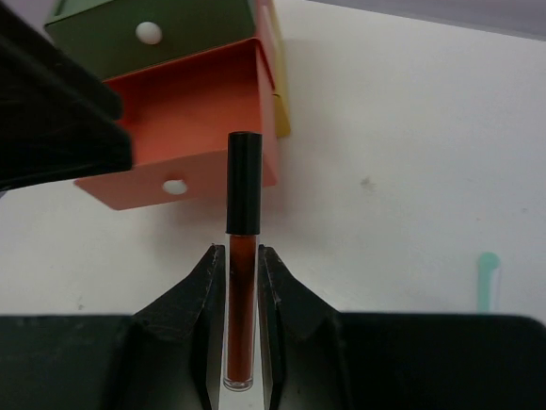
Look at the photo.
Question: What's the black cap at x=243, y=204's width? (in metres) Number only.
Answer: 0.013

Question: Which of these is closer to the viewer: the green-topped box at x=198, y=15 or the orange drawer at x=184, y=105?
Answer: green-topped box

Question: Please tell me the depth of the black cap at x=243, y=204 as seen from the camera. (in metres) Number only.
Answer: 0.139

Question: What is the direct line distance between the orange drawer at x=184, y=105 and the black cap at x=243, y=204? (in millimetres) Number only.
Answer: 319

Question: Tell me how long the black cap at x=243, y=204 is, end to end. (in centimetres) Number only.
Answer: 3.8

